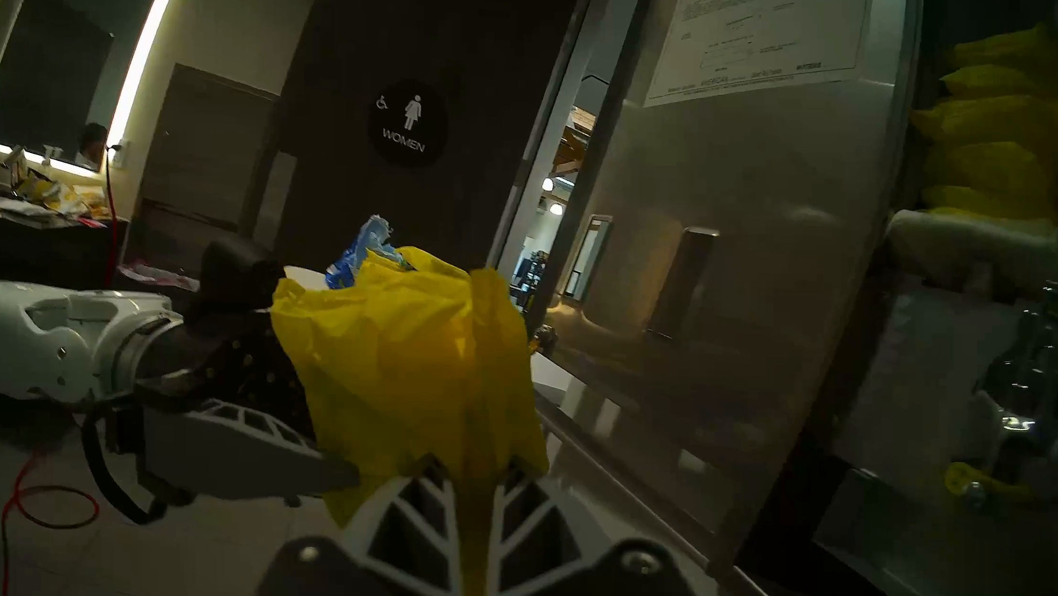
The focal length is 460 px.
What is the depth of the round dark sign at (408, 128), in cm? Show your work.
True size ≈ 30.6 cm
Edge pixels: (408, 79), (408, 166)
Size in the image = 166 − 79 = 87 px
Depth = focal length × true size / size in the image = 460 × 30.6 / 87 = 161.8 cm
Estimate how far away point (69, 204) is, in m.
1.425
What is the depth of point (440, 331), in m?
0.096
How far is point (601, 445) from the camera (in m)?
0.382
